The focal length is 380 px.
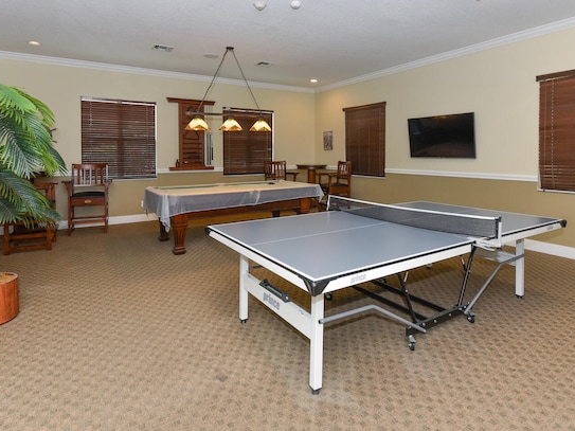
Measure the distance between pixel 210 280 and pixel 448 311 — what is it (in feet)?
7.35

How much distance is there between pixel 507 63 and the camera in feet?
16.7

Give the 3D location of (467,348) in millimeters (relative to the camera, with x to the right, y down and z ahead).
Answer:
(1162, 862, 2508)

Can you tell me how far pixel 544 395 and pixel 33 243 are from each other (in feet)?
19.5

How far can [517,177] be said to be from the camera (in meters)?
5.09

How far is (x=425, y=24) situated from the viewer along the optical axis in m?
4.57

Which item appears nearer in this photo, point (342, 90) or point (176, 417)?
point (176, 417)

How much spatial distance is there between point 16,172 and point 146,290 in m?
1.49

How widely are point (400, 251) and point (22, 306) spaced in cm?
302

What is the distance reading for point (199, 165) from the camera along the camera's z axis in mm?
7368

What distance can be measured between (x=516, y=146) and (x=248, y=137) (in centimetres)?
482

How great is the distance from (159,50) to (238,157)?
276cm

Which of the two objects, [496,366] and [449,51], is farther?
[449,51]

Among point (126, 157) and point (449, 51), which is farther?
point (126, 157)

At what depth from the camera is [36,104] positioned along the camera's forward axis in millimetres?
2838

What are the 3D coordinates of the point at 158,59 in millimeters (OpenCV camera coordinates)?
(-2060, -2478, 6075)

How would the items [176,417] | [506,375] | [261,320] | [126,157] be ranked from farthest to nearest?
[126,157] > [261,320] > [506,375] > [176,417]

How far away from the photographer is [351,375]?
2205 mm

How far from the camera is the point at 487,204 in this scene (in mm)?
5451

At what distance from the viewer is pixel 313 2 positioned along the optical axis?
12.8 feet

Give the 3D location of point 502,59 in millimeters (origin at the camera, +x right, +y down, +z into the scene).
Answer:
(2838, -2057, 5140)

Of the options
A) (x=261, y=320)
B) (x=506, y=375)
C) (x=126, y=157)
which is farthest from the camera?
(x=126, y=157)

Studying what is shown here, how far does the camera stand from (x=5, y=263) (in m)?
4.36
